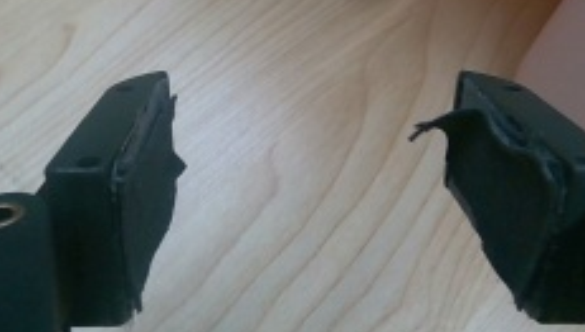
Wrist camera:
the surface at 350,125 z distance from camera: 21 centimetres
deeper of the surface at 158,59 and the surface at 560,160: the surface at 158,59
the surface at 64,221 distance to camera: 8 centimetres
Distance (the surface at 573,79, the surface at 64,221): 18 centimetres
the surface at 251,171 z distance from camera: 19 centimetres
